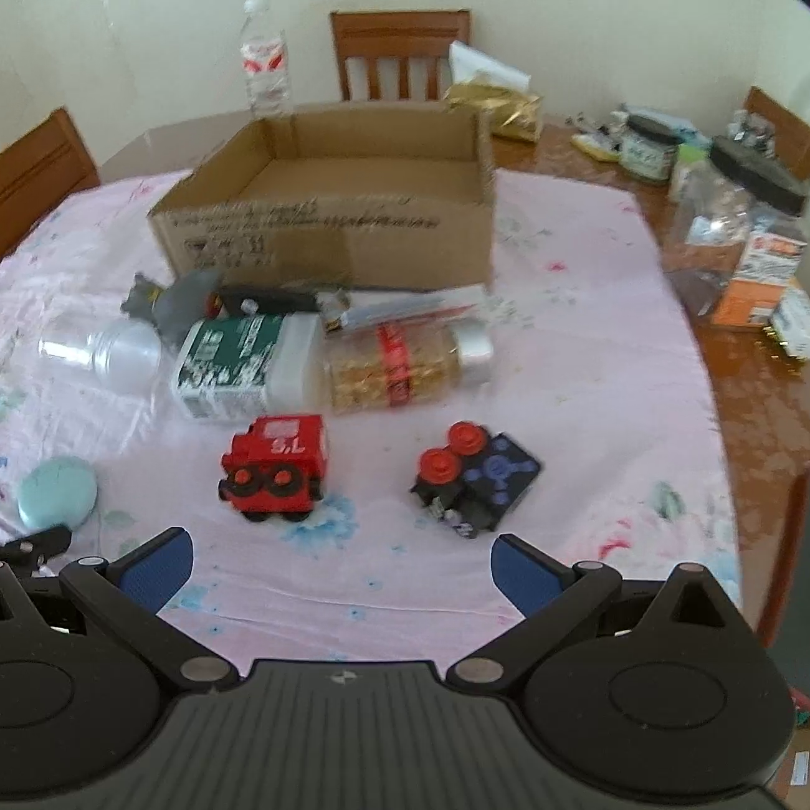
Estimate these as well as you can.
Which way would a fan aimed from the red toy train at the jar push the air, left or right as seen by the camera?
A) right
B) left
=> A)
To start with the rightmost of the two items in the image, which should the arm pick up, the red toy train or the black toy car?
A) the black toy car
B) the red toy train
=> A)
Someone directly behind the camera, looking where it looks, wants to face the green-labelled container at column 247, row 365. Should they turn left or right?
A) left
B) right
=> A)
